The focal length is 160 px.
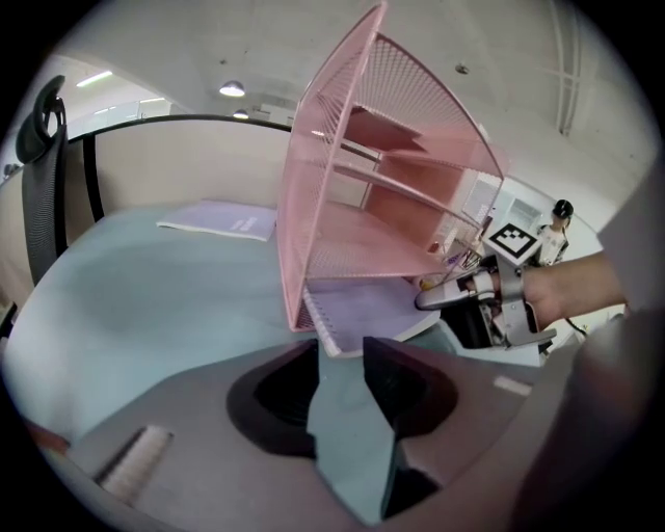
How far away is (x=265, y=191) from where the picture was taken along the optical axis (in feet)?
1.446

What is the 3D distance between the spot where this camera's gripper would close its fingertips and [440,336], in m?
0.199

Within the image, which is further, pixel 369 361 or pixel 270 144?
pixel 270 144

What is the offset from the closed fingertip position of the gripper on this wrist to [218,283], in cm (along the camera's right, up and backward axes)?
(-16.2, 2.6, -6.8)

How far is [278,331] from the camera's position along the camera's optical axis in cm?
15.4

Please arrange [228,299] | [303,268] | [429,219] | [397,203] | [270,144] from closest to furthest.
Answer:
1. [303,268]
2. [228,299]
3. [429,219]
4. [397,203]
5. [270,144]

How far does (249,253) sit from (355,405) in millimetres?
260

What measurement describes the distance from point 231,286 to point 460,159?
0.396m

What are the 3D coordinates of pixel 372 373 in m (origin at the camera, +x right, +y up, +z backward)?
(0.027, -0.081, -0.098)

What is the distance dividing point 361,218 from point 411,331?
0.805ft

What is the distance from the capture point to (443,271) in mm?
202

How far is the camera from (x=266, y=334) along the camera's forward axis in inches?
5.80

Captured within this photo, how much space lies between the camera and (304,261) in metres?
0.111

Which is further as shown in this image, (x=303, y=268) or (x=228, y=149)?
(x=228, y=149)

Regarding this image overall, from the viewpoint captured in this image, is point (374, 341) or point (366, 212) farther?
point (366, 212)

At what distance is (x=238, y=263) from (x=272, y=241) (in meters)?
0.093

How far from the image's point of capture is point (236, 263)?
218 mm

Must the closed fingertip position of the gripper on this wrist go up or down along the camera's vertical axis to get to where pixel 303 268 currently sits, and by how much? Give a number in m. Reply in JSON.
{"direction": "up", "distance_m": 0.049}

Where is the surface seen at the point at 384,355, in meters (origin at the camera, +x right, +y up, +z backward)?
(0.031, -0.058, -0.086)

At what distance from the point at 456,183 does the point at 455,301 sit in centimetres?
19.1

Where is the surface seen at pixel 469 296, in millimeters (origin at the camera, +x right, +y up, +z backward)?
(168, -43, -157)

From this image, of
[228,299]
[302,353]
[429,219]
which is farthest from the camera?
[429,219]

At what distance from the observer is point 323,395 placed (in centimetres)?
11.3

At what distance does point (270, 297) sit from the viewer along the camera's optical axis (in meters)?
0.188

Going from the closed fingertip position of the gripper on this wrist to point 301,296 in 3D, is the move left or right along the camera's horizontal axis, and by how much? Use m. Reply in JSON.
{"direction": "left", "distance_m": 0.036}

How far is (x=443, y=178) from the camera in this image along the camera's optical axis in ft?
0.726

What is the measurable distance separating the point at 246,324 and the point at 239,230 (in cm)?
22.0
